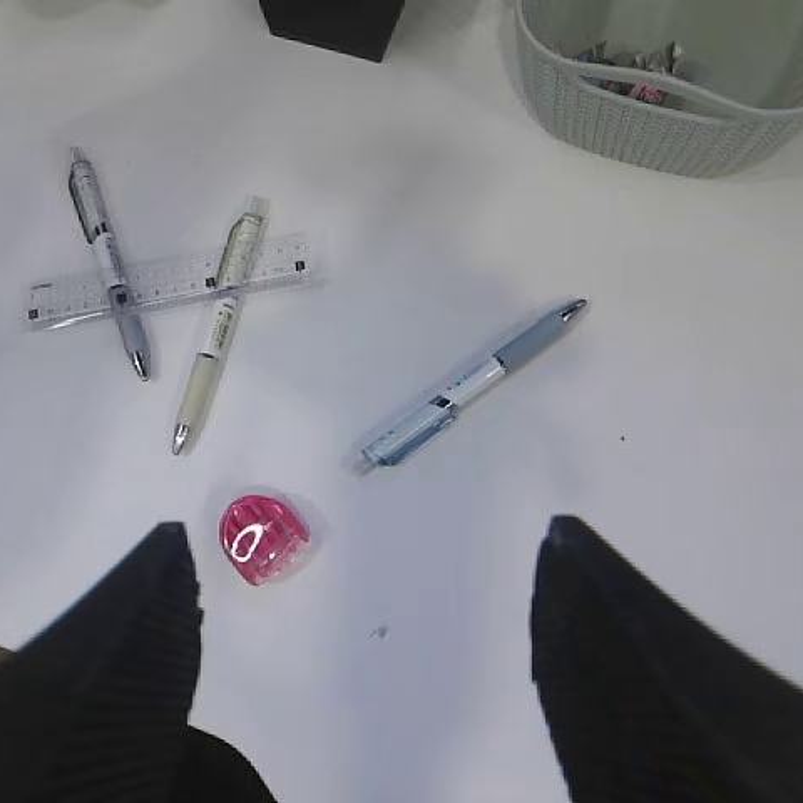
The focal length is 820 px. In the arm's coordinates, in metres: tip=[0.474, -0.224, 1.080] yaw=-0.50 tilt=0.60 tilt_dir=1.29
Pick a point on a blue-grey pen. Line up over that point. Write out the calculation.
Blue-grey pen: pixel (425, 422)
Spot straight below the gripper: (434, 507)
Gap right in the picture: about -0.003 m
Gap up in the picture: about 0.043 m
Picture right, in the arm's axes = (cos(yaw), sin(yaw)) = (cos(-0.50), sin(-0.50)) = (0.878, -0.479)
Picture up, in the arm's axes = (-sin(yaw), cos(yaw)) = (0.479, 0.878)
Move = gap right * picture right + gap up * picture up = -0.003 * (0.878, -0.479) + 0.043 * (0.479, 0.878) = (0.018, 0.039) m
Target = tip + move = (0.474, -0.224) + (0.018, 0.039) = (0.492, -0.185) m
Length of the move = sqrt(0.018^2 + 0.039^2) = 0.043 m
Lined up before the move (within 0.02 m)? 0.043 >= 0.02, so no
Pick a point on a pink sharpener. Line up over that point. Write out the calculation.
Pink sharpener: pixel (261, 534)
Spot straight below the gripper: (434, 507)
Gap right in the picture: about -0.084 m
Gap up in the picture: about -0.012 m
Picture right, in the arm's axes = (cos(yaw), sin(yaw)) = (cos(-0.50), sin(-0.50)) = (0.878, -0.479)
Picture up, in the arm's axes = (-sin(yaw), cos(yaw)) = (0.479, 0.878)
Move = gap right * picture right + gap up * picture up = -0.084 * (0.878, -0.479) + (-0.012) * (0.479, 0.878) = (-0.080, 0.030) m
Target = tip + move = (0.474, -0.224) + (-0.080, 0.030) = (0.394, -0.194) m
Length of the move = sqrt((-0.080)^2 + 0.030^2) = 0.085 m
Lined up before the move (within 0.02 m)? 0.085 >= 0.02, so no
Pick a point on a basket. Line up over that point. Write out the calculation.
Basket: pixel (768, 62)
Spot straight below the gripper: (434, 507)
Gap right in the picture: about 0.183 m
Gap up in the picture: about 0.233 m
Picture right, in the arm's axes = (cos(yaw), sin(yaw)) = (cos(-0.50), sin(-0.50)) = (0.878, -0.479)
Picture up, in the arm's axes = (-sin(yaw), cos(yaw)) = (0.479, 0.878)
Move = gap right * picture right + gap up * picture up = 0.183 * (0.878, -0.479) + 0.233 * (0.479, 0.878) = (0.272, 0.117) m
Target = tip + move = (0.474, -0.224) + (0.272, 0.117) = (0.746, -0.107) m
Length of the move = sqrt(0.272^2 + 0.117^2) = 0.296 m
Lined up before the move (within 0.02 m)? 0.296 >= 0.02, so no
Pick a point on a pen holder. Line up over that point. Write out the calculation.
Pen holder: pixel (328, 29)
Spot straight below the gripper: (434, 507)
Gap right in the picture: about -0.054 m
Gap up in the picture: about 0.268 m
Picture right, in the arm's axes = (cos(yaw), sin(yaw)) = (cos(-0.50), sin(-0.50)) = (0.878, -0.479)
Picture up, in the arm's axes = (-sin(yaw), cos(yaw)) = (0.479, 0.878)
Move = gap right * picture right + gap up * picture up = -0.054 * (0.878, -0.479) + 0.268 * (0.479, 0.878) = (0.081, 0.261) m
Target = tip + move = (0.474, -0.224) + (0.081, 0.261) = (0.555, 0.037) m
Length of the move = sqrt(0.081^2 + 0.261^2) = 0.273 m
Lined up before the move (within 0.02 m)? 0.273 >= 0.02, so no
